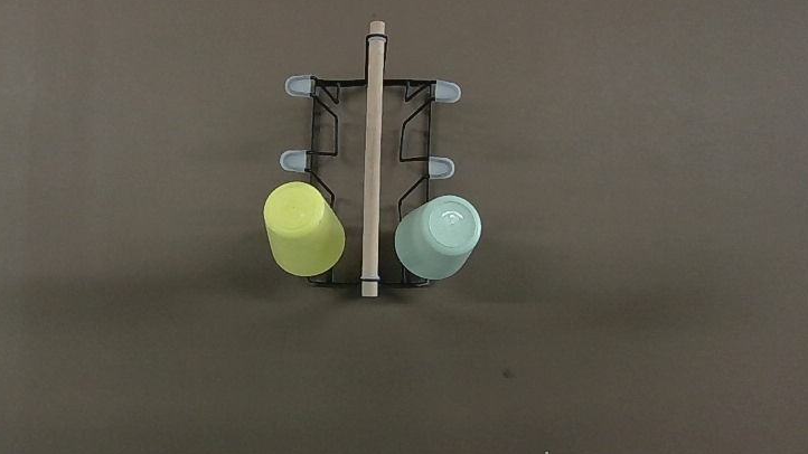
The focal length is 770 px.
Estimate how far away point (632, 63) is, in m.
0.876
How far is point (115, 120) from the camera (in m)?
0.871
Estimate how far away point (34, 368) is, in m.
0.829
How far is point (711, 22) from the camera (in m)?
0.880
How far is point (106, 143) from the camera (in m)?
0.867
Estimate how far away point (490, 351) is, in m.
0.839
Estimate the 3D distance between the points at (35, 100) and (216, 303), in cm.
31.0
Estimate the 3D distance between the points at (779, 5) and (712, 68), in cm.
10.8
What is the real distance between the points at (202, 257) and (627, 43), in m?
0.539
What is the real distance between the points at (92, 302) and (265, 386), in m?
0.212
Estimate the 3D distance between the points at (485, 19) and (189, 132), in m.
0.360
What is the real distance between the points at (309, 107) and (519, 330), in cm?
34.1
